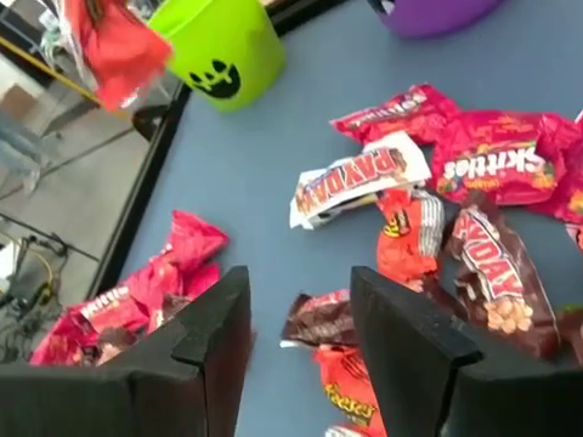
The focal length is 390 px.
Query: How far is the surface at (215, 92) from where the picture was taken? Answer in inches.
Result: 17.4in
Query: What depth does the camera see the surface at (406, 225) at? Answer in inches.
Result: 9.0in
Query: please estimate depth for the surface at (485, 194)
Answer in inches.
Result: 8.2in
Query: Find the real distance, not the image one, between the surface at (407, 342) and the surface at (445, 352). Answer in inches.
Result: 0.5in
